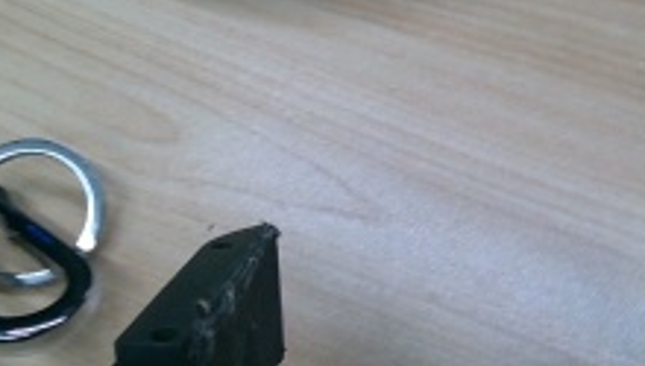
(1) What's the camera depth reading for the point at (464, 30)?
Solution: It's about 15.7 centimetres away.
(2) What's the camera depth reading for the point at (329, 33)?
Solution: It's about 16.1 centimetres away.
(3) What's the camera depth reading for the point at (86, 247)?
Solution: It's about 13.5 centimetres away.
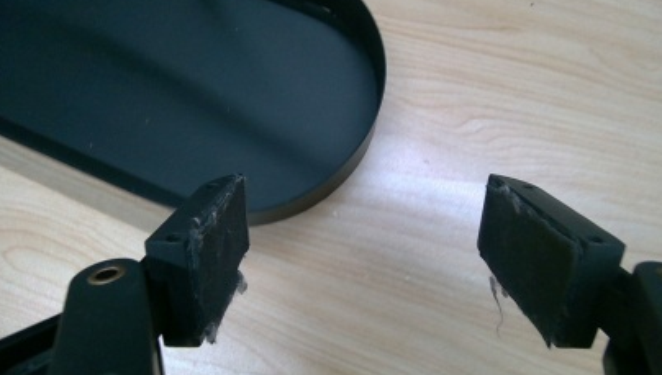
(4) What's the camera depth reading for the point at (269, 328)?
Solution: It's about 16.9 centimetres away.
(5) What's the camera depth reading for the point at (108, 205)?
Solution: It's about 18.8 centimetres away.
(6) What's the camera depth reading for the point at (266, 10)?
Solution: It's about 22.2 centimetres away.
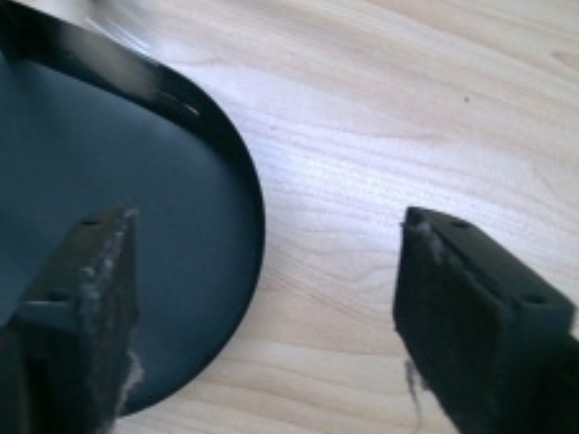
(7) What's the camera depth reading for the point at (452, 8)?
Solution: It's about 28.9 centimetres away.
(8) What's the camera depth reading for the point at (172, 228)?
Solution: It's about 24.6 centimetres away.
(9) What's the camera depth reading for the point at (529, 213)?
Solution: It's about 27.2 centimetres away.
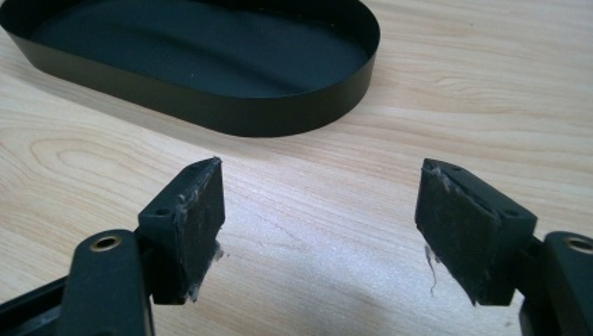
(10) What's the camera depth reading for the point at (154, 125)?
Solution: It's about 18.9 centimetres away.
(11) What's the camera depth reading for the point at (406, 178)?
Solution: It's about 16.2 centimetres away.
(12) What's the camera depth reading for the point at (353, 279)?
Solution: It's about 12.9 centimetres away.
